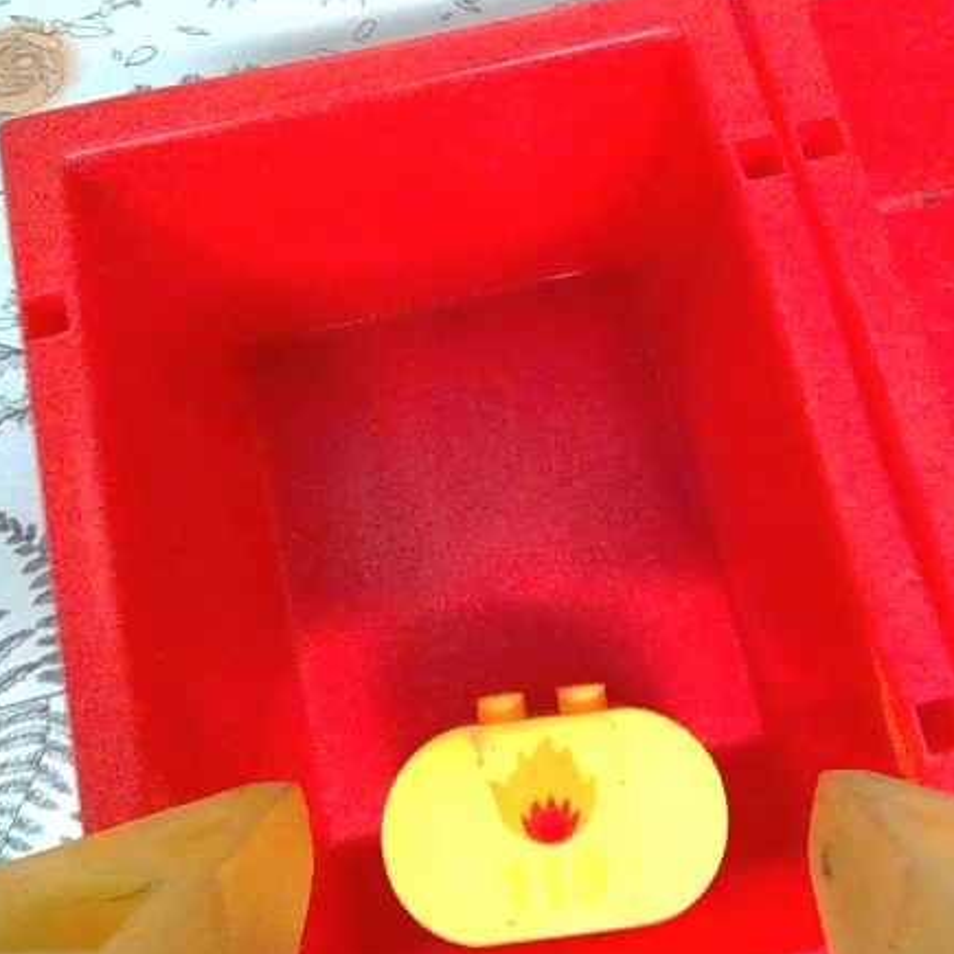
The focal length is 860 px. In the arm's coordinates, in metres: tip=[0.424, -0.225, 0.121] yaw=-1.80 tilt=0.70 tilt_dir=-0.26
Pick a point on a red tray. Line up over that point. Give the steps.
Red tray: at (748, 362)
Spot straight below the gripper: (550, 783)
Offset right in the picture ~ 0.034 m
Offset up in the picture ~ 0.069 m
Picture right, in the arm's axes = (cos(yaw), sin(yaw)) = (cos(-1.80), sin(-1.80)) = (-0.227, -0.974)
Picture up, in the arm's axes = (-sin(yaw), cos(yaw)) = (0.974, -0.227)
Move = offset right * picture right + offset up * picture up = 0.034 * (-0.227, -0.974) + 0.069 * (0.974, -0.227) = (0.059, -0.049) m
Goal = tip + move = (0.424, -0.225) + (0.059, -0.049) = (0.483, -0.274) m
Length of the move = sqrt(0.059**2 + (-0.049)**2) = 0.077 m
Lined up before the move (within 0.02 m)? 0.077 >= 0.02, so no
